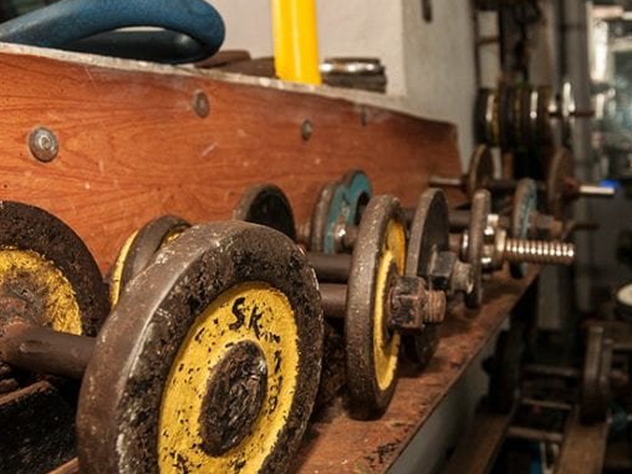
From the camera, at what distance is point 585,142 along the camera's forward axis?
401 centimetres

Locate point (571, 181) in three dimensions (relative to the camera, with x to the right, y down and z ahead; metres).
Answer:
(0.83, -0.18, 2.17)

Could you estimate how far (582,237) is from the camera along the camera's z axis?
4070mm

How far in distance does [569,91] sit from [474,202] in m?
1.73

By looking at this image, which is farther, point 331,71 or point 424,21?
point 424,21

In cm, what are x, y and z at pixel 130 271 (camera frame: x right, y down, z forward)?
(-19, 4, 73)

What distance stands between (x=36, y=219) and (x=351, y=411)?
429 millimetres

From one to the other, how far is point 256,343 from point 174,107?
48 centimetres

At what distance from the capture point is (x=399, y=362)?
1.01 m

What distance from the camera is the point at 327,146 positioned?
4.34ft

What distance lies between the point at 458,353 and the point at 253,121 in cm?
50

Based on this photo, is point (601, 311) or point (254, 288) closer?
point (254, 288)

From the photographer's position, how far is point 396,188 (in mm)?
1613

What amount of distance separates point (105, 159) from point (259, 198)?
0.22 m

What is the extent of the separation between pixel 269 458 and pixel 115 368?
0.70ft

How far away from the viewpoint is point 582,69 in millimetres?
3898

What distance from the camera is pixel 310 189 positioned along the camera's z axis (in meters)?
1.28

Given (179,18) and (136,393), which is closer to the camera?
(136,393)

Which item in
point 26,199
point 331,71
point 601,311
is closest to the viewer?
point 26,199

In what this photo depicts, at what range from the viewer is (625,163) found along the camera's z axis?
13.5 feet

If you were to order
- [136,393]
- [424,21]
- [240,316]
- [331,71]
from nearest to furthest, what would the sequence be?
[136,393] < [240,316] < [331,71] < [424,21]

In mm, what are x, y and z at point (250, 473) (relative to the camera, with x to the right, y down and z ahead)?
(-56, 205, 610)

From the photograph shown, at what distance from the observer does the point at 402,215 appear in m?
0.92
